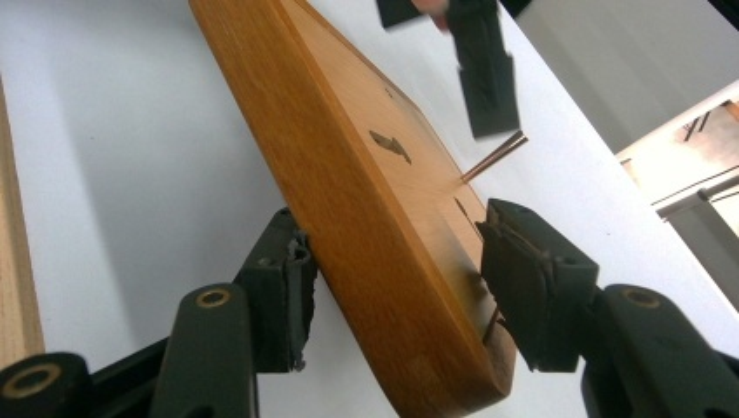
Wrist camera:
the spot at (182, 194) depth estimate ... 158 millimetres.
camera depth of the spot at (612, 108) ... 1523 millimetres.
the spot at (169, 134) z-depth ... 168 millimetres.
the spot at (548, 122) distance from viewpoint ... 377 millimetres.
